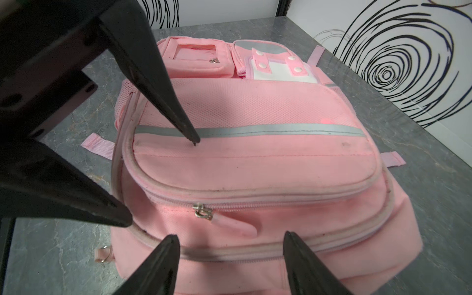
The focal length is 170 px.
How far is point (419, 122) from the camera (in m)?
0.39
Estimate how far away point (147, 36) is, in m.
0.08
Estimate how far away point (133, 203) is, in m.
0.12
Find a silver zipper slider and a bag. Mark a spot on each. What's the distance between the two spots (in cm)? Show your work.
Silver zipper slider: pixel (204, 212), depth ≈ 10.8 cm
Bag: pixel (284, 168), depth ≈ 12.7 cm
Difference in the image plane ≈ 6.3 cm
Depth difference = 12.7 − 10.8 = 1.9 cm
Distance = √(difference in the image plane² + depth difference²) = √(6.3² + 1.9²) = 6.6 cm
